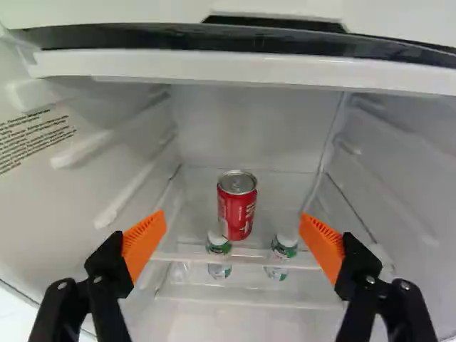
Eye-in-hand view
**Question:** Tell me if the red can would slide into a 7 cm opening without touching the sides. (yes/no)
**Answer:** yes

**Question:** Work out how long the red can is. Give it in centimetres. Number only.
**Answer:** 11.0

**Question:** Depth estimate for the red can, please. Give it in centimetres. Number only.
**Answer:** 24.1

